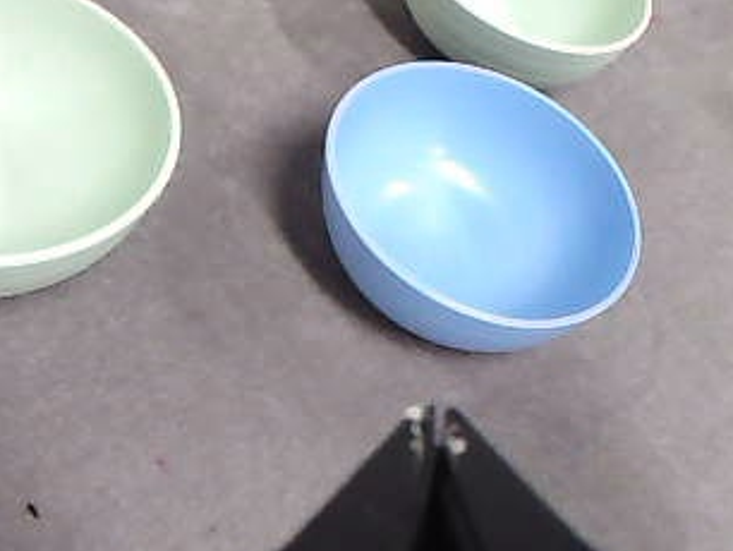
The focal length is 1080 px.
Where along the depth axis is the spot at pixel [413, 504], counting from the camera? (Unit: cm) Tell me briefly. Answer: I'd estimate 10.7 cm.
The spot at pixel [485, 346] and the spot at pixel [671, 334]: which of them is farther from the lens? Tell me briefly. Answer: Farther: the spot at pixel [671, 334]
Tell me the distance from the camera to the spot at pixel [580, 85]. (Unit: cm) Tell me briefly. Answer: Around 59.0 cm.
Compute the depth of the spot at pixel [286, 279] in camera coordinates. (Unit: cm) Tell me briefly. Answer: Looks like 45.0 cm.
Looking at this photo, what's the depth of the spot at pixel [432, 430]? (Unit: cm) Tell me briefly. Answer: Somewhere near 12.6 cm.
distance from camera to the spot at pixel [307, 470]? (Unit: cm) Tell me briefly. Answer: Approximately 40.2 cm.
